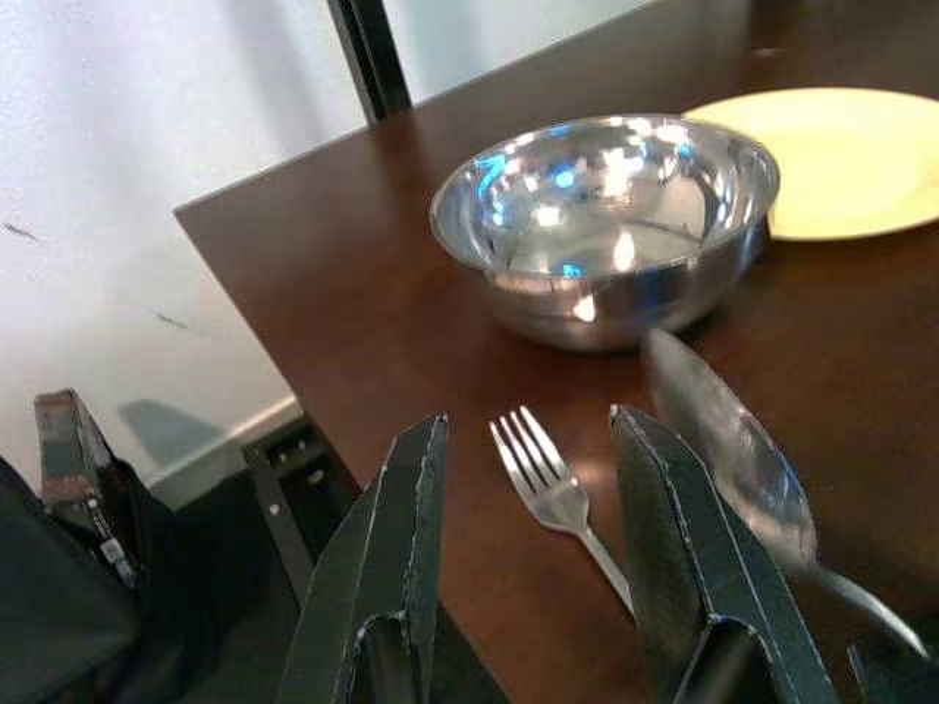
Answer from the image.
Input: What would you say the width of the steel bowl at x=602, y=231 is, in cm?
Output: 14.2 centimeters.
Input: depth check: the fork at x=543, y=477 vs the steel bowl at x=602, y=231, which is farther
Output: The steel bowl.
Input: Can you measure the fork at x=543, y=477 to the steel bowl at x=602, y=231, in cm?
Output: 14.7 centimeters.
